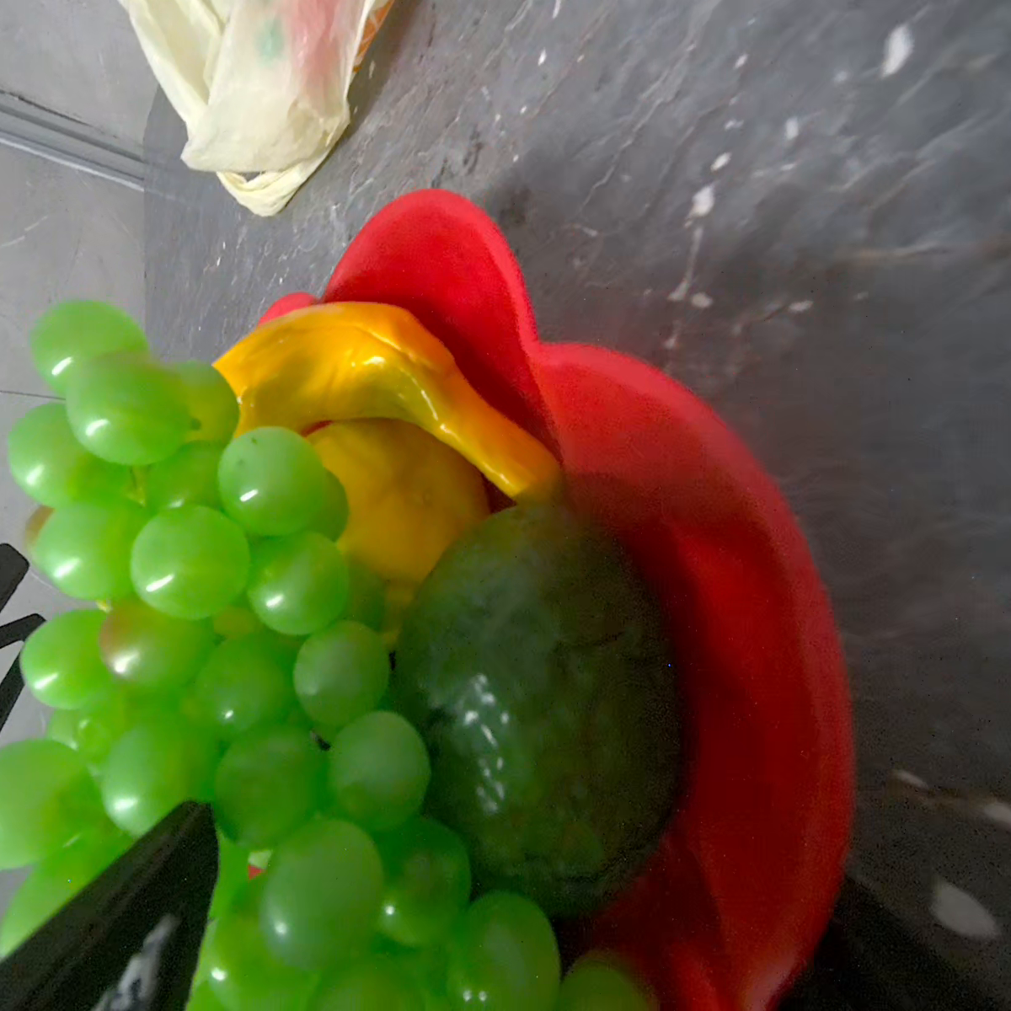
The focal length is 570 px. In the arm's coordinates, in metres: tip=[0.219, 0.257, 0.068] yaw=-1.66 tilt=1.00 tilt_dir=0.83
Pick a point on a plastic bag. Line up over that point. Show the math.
Plastic bag: at (254, 65)
Spot straight below the gripper: (661, 752)
Offset right in the image ≈ -0.115 m
Offset up in the image ≈ 0.202 m
Image right, in the arm's axes = (cos(yaw), sin(yaw)) = (cos(-1.66), sin(-1.66)) = (-0.089, -0.996)
Image up, in the arm's axes = (-sin(yaw), cos(yaw)) = (0.996, -0.089)
Move = offset right × image right + offset up × image up = -0.115 × (-0.089, -0.996) + 0.202 × (0.996, -0.089) = (0.211, 0.097) m
Target = tip + move = (0.219, 0.257) + (0.211, 0.097) = (0.430, 0.354) m
Length of the move = √(0.211² + 0.097²) = 0.232 m
Lined up to begin with (within 0.02 m)? 0.232 ≥ 0.02, so no
